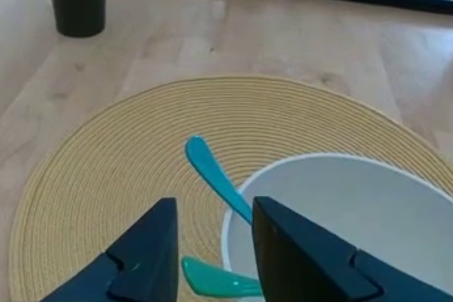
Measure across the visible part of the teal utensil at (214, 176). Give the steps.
Real size ≈ 5.4 cm
Edges: (189, 140), (245, 220)
Apparent size = √((245 - 189)² + (220 - 140)²) = 98 px
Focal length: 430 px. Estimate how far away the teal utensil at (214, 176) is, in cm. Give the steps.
Distance = focal length · real size / apparent size = 430 · 5.4 / 98 = 23.7 cm
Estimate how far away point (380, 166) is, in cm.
26.0
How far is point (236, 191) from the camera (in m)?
0.236
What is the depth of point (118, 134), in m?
0.376
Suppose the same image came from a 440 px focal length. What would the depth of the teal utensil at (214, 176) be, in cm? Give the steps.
Distance = focal length · real size / apparent size = 440 · 5.4 / 98 = 24.2 cm
